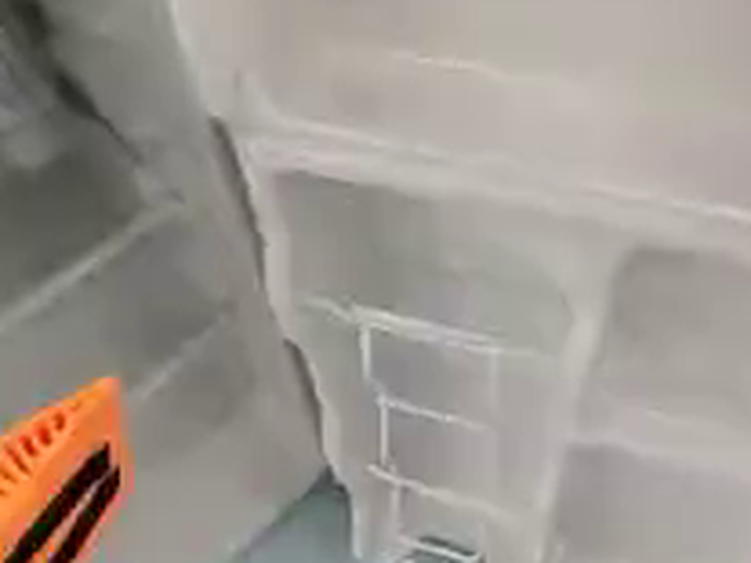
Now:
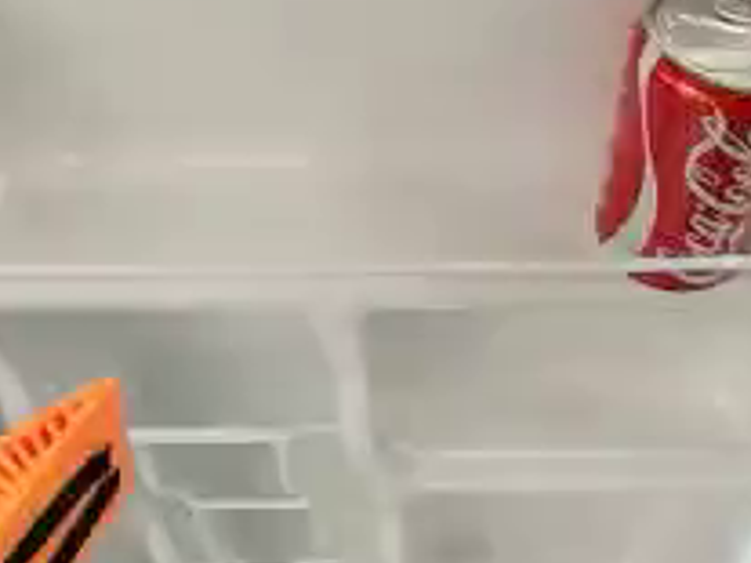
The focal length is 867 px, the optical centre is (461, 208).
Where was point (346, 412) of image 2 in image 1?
[574, 341]
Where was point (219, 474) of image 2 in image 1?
[423, 374]
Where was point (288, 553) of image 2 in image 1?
[445, 473]
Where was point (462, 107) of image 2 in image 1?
out of view
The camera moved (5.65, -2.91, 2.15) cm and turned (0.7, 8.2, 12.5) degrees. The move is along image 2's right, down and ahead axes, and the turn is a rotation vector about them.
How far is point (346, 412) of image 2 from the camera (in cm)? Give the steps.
In image 1: (574, 341)
Lens distortion: small
With the camera's turn undone = (574, 341) rotated by (-0.7, -8.2, -12.5) degrees = (477, 336)
Disparity in x = 477 - 346 = 131 px
Pixels from centre = 477 - 461 = 16 px
Depth = (focal length * move right - pixels from centre * move ahead) / disparity = (867 * 5.65 - 16 * 2.15) / 131 = (4898.55 - 34.4) / 131 = 4864.15 / 131 = 37.1 cm
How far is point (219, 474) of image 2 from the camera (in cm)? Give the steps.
In image 1: (423, 374)
Lens distortion: small
With the camera's turn undone = (423, 374) rotated by (-0.7, -8.2, -12.5) degrees = (337, 405)
Disparity in x = 337 - 219 = 118 px
Pixels from centre = 337 - 461 = -124 px
Depth = (focal length * move right - pixels from centre * move ahead) / disparity = (867 * 5.65 - (-124) * 2.15) / 118 = (4898.55 - (-266.6)) / 118 = 5165.15 / 118 = 43.8 cm
